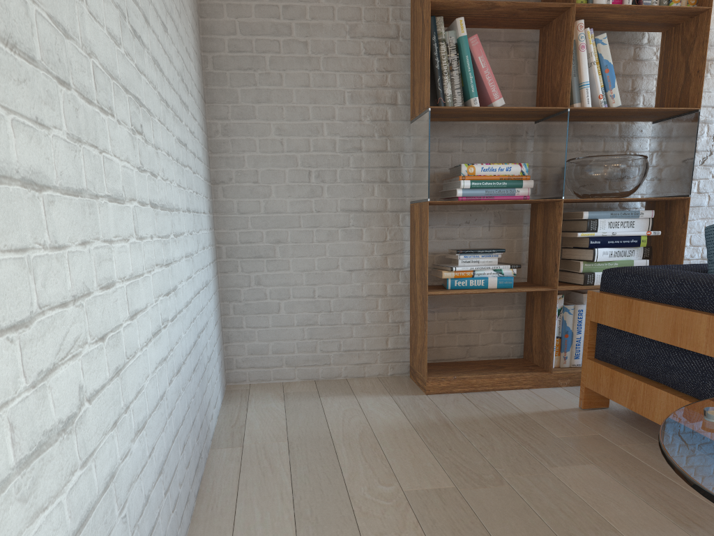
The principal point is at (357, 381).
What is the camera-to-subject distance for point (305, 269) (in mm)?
3205

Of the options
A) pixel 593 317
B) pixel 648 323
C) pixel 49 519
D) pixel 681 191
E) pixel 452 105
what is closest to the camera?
pixel 49 519

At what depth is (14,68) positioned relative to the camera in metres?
0.68

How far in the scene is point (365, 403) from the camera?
292cm

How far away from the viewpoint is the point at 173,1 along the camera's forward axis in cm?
203

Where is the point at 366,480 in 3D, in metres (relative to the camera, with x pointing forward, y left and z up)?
(2.04, -0.03, -0.33)

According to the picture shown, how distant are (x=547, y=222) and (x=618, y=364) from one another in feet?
3.01

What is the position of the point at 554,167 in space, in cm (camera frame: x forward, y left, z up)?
(295, -96, 104)

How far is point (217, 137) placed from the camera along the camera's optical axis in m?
2.99

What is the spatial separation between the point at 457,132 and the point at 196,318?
181 centimetres

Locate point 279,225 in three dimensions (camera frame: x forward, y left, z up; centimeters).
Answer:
(313, 40, 81)

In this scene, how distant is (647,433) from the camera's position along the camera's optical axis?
2428 mm

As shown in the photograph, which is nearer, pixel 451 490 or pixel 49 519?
pixel 49 519

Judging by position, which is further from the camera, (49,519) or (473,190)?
(473,190)

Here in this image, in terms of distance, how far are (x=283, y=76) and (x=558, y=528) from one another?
2458mm

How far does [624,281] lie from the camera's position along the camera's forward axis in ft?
7.93

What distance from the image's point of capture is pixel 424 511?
182 cm

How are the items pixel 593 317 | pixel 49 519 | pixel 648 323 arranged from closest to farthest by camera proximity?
pixel 49 519, pixel 648 323, pixel 593 317

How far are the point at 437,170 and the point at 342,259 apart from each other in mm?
677

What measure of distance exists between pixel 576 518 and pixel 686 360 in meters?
0.74

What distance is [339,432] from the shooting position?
2517 millimetres

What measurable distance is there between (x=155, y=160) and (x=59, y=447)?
1011mm

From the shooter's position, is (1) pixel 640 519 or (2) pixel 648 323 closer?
(1) pixel 640 519
